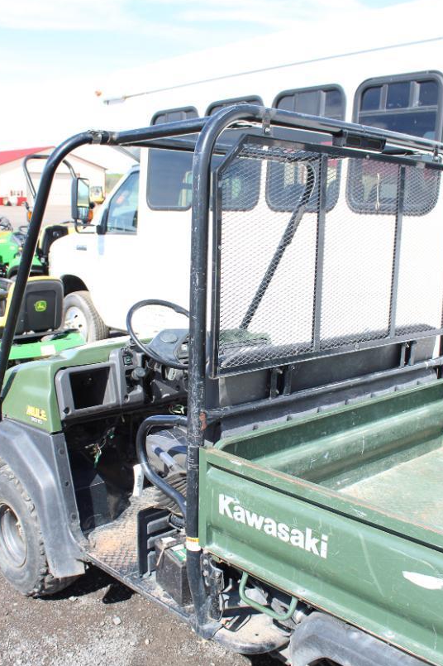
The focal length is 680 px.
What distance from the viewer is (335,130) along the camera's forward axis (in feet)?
8.69

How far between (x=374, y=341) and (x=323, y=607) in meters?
1.39

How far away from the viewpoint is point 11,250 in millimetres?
8774

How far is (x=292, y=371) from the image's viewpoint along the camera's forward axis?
2.83 meters

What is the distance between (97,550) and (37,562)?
0.37 m

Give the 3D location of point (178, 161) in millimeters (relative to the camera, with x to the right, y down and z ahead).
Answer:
(-377, -1491, 6061)

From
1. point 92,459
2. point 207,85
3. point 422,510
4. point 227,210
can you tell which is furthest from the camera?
point 207,85

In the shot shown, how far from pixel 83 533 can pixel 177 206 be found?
11.8 ft

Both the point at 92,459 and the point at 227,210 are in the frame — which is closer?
the point at 227,210

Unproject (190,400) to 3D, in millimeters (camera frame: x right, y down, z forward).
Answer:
(-110, 241, 2418)

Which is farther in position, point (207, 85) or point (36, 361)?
point (207, 85)

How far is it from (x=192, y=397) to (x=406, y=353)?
150cm

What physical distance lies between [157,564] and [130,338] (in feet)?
3.79

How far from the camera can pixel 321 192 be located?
8.73 ft

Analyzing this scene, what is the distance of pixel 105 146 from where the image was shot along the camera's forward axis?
9.61ft

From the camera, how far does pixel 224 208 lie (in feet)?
7.86

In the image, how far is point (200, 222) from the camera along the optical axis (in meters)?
2.30

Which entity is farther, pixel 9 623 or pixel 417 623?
pixel 9 623

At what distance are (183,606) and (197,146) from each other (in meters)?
1.74

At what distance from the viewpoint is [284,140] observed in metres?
2.44

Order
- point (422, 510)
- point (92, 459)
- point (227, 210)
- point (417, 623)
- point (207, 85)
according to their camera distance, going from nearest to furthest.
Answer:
point (417, 623), point (227, 210), point (422, 510), point (92, 459), point (207, 85)

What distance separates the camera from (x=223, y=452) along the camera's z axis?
2372 millimetres

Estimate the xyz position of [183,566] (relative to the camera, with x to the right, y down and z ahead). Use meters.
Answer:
(-0.15, 0.91, 2.64)
